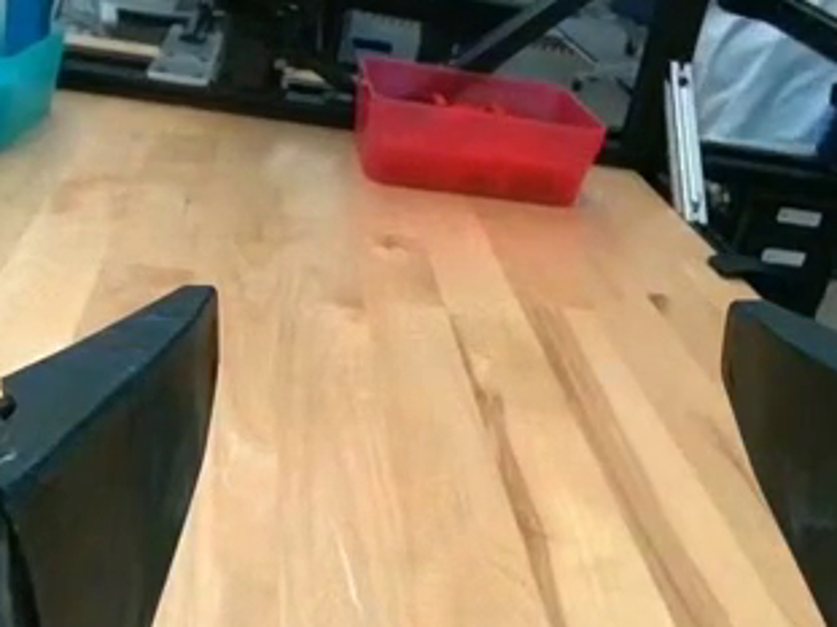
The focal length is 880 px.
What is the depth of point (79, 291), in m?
0.443
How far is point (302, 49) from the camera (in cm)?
79.0
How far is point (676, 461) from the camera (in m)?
0.408
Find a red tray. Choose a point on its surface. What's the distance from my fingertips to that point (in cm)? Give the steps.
Where the fingertips would meet: pixel (494, 341), depth ≈ 11.0 cm
Red tray: pixel (480, 135), depth ≈ 65.8 cm
Forward = object depth - fingertip depth = 65.8 - 11.0 = 54.8 cm
Right of the fingertips ≈ 4.0 cm
Down from the fingertips ≈ -5.9 cm
Straight-line distance = sqrt(forward^2 + right^2 + down^2) = sqrt(54.8^2 + 4.0^2 + (-5.9)^2) = 55.3 cm
